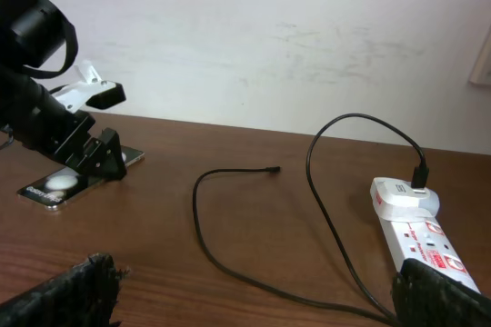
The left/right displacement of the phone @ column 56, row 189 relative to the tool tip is 10.8 inches left.
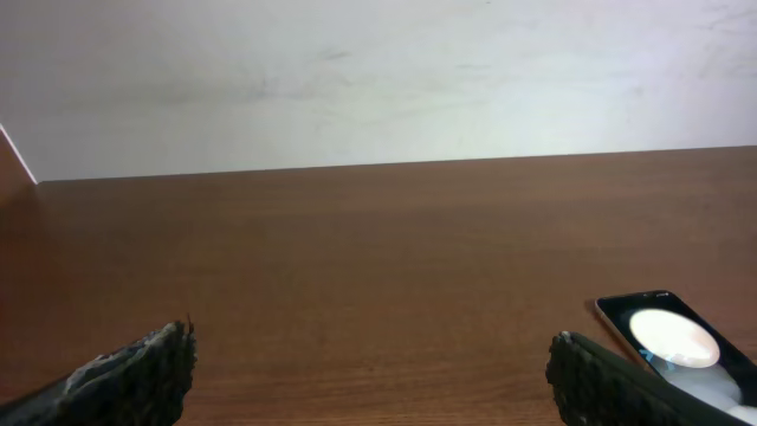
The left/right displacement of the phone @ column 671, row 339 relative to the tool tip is 8.8 inches right.
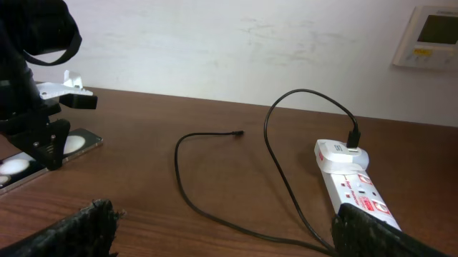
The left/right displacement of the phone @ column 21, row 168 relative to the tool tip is 11.9 inches left.
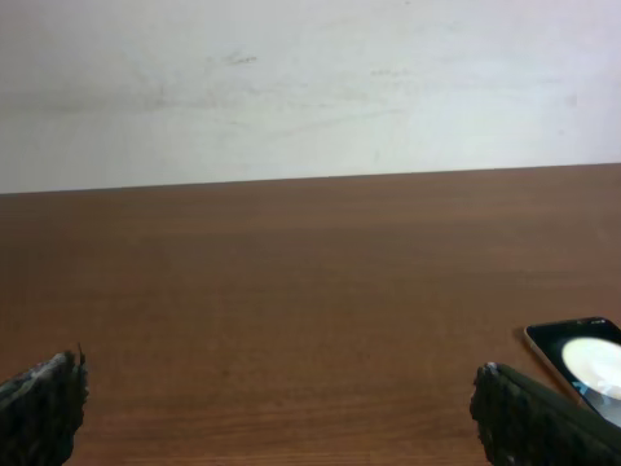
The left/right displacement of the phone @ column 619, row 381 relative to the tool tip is 8.9 inches right.
